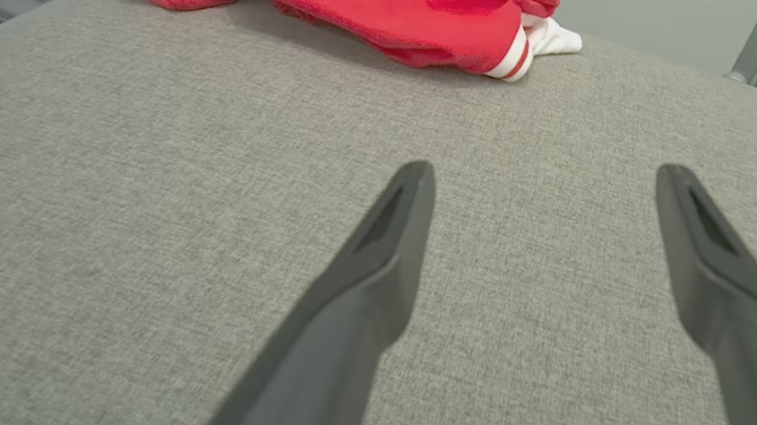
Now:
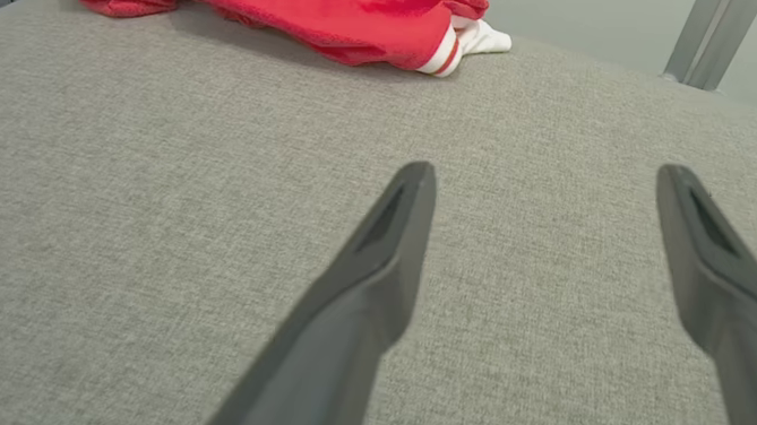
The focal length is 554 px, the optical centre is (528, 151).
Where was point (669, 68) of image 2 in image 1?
[737, 67]
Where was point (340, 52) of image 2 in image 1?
[404, 53]
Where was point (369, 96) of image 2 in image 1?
[434, 103]
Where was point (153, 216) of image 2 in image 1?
[206, 238]
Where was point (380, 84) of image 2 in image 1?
[446, 89]
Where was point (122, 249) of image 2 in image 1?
[173, 275]
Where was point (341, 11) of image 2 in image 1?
[405, 9]
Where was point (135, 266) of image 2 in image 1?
[185, 296]
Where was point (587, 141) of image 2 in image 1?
[670, 159]
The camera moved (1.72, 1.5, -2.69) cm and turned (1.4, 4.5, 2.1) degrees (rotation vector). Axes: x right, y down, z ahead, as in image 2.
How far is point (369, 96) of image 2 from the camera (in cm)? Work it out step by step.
Same point in image 1: (434, 103)
Lens distortion: small
Without the rotation = (434, 103) rotated by (-1.4, -4.5, -2.1) degrees = (387, 120)
Shift in y = 120 - 96 = 24 px
Pixels from centre = 120 - 151 = -31 px
Depth = (focal length * move down - pixels from centre * move ahead) / shift = (554 * 1.5 - (-31) * (-2.69)) / 24 = (831 - 83.39) / 24 = 747.61 / 24 = 31.2 cm
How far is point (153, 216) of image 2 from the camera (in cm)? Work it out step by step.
Same point in image 1: (206, 238)
Lens distortion: small
Without the rotation = (206, 238) rotated by (-1.4, -4.5, -2.1) degrees = (147, 270)
Shift in y = 270 - 216 = 54 px
Pixels from centre = 270 - 151 = 119 px
Depth = (focal length * move down - pixels from centre * move ahead) / shift = (554 * 1.5 - 119 * (-2.69)) / 54 = (831 - (-320.11)) / 54 = 1151.11 / 54 = 21.3 cm
